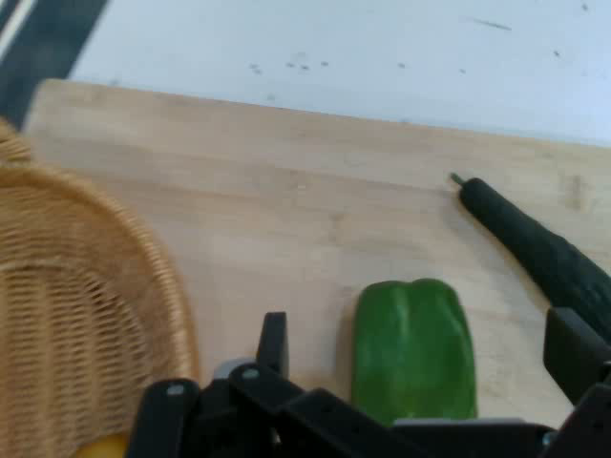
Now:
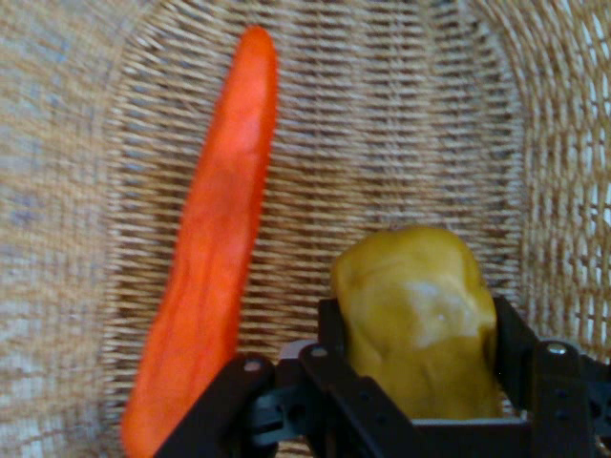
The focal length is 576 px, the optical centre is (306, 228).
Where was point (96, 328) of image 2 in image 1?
out of view
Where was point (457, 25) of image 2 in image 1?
[103, 301]
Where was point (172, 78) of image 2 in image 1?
out of view
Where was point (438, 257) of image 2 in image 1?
out of view
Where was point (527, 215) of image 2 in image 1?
hidden
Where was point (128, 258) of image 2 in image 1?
out of view
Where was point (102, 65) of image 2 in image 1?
out of view
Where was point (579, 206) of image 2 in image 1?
hidden
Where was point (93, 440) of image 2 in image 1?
out of view
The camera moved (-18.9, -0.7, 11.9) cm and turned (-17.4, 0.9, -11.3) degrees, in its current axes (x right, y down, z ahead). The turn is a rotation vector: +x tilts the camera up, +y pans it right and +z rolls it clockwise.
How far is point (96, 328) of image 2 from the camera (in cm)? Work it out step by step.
In image 1: out of view, so can't triangulate
Depth by eye: about 24.5 cm
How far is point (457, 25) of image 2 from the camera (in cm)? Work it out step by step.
In image 1: (103, 301)
Lens distortion: small
Without the rotation = (103, 301) rotated by (17.4, -0.9, 11.3) degrees = (96, 82)
Parallax in x = 96 - 457 = -361 px
Pixels from centre = 96 - 306 = -210 px
Depth = (focal length * move right - pixels from centre * move ahead) / parallax = (576 * (-18.9) - (-210) * 11.9) / (-361) = (-10886.4 - (-2499)) / (-361) = -8387.4 / (-361) = 23.2 cm
